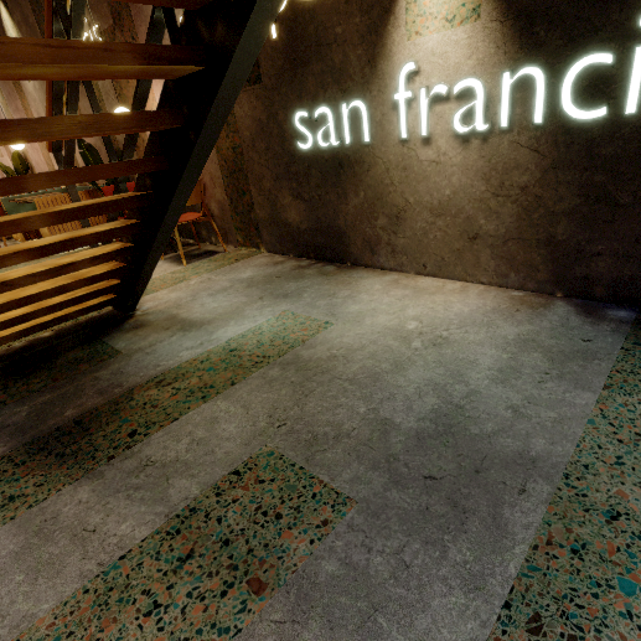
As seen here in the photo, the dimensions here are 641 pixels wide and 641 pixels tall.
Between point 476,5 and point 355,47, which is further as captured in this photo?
point 355,47

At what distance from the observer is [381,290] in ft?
9.95

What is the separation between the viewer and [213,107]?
1525mm

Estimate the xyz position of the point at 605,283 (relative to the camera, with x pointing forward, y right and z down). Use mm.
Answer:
(2298, 1715, -224)

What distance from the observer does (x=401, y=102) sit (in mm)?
2726

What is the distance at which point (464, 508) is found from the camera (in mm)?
1258

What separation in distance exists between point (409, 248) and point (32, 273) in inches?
98.3

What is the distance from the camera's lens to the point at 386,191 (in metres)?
3.12

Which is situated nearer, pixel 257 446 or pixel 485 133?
pixel 257 446

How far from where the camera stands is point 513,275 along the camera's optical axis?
267 centimetres

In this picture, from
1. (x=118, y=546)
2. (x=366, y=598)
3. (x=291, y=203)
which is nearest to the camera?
(x=366, y=598)

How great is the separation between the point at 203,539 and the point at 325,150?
3.02 metres

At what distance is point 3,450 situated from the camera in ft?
6.32

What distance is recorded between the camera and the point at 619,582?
99 centimetres

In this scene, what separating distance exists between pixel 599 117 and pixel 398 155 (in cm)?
128

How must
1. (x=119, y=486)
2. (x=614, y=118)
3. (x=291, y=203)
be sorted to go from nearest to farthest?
(x=119, y=486)
(x=614, y=118)
(x=291, y=203)

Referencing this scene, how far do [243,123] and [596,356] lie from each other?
364cm

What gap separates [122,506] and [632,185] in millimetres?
2827

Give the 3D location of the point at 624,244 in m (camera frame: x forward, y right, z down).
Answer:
(2.16, 1.72, -0.43)

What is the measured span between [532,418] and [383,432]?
1.99ft

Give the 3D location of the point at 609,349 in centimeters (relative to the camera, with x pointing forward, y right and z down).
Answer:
(191, 145, 14)

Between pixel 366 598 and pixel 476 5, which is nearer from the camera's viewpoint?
pixel 366 598

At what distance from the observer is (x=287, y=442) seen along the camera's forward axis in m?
1.67
